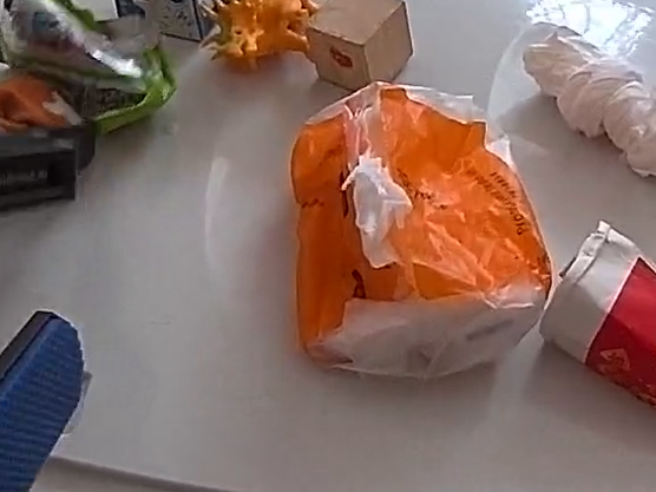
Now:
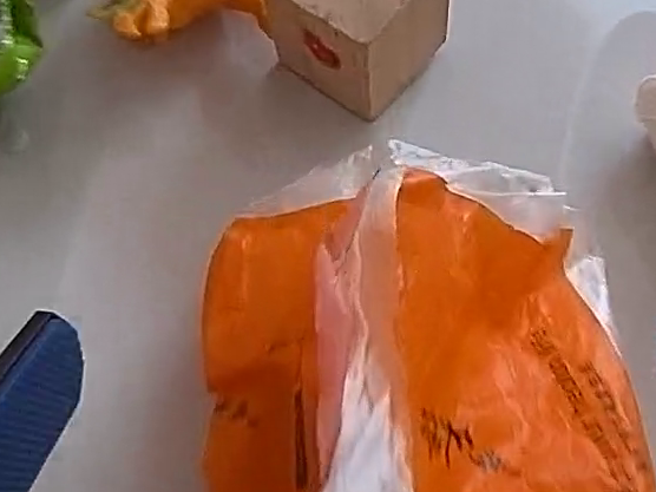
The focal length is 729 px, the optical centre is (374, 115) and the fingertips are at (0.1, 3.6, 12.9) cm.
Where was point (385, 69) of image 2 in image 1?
[377, 64]
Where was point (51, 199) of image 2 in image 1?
[193, 159]
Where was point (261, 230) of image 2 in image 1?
[317, 127]
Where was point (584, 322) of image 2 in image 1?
[494, 161]
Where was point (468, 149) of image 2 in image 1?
[422, 85]
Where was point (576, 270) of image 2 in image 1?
[492, 146]
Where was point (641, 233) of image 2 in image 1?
[539, 136]
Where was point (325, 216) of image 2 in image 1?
[348, 115]
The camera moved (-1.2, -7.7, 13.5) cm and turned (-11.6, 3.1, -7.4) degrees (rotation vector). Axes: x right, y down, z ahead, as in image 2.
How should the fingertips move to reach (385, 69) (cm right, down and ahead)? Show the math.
Match in image 1: (377, 64)
Lens distortion: small
With the camera's turn undone = (377, 64) rotated by (11.6, -3.1, 7.4) degrees = (353, -90)
Parallax in y = -90 - 69 = -159 px
Pixels from centre = -90 - 115 = -205 px
Depth = (focal length * move down - pixels from centre * move ahead) / parallax = (729 * (-7.7) - (-205) * 13.5) / (-159) = (-5613.3 - (-2767.5)) / (-159) = -2845.8 / (-159) = 17.9 cm
Right of the camera = (x - centre x) * depth / focal length = (385 - 374) * 17.9 / 729 = 0.3 cm
Down from the camera = (y - centre y) * depth / focal length = (69 - 115) * 17.9 / 729 = -1.1 cm
From the fingertips = (right, down, depth) - fingertips = (0.3, -1.1, 17.9) - (0.1, 3.6, 12.9) = (0.2, -4.7, 5.0) cm
Would the fingertips close on that exact spot? no
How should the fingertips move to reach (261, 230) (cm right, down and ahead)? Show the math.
Match in image 1: (317, 127)
Lens distortion: small
With the camera's turn undone = (317, 127) rotated by (11.6, -3.1, 7.4) degrees = (284, -32)
Parallax in y = -32 - 230 = -262 px
Pixels from centre = -32 - 115 = -147 px
Depth = (focal length * move down - pixels from centre * move ahead) / parallax = (729 * (-7.7) - (-147) * 13.5) / (-262) = (-5613.3 - (-1984.5)) / (-262) = -3628.8 / (-262) = 13.9 cm
Right of the camera = (x - centre x) * depth / focal length = (261 - 374) * 13.9 / 729 = -2.2 cm
Down from the camera = (y - centre y) * depth / focal length = (230 - 115) * 13.9 / 729 = 2.2 cm
From the fingertips = (right, down, depth) - fingertips = (-2.2, 2.2, 13.9) - (0.1, 3.6, 12.9) = (-2.3, -1.4, 1.0) cm
Would the fingertips close on that exact spot? maybe
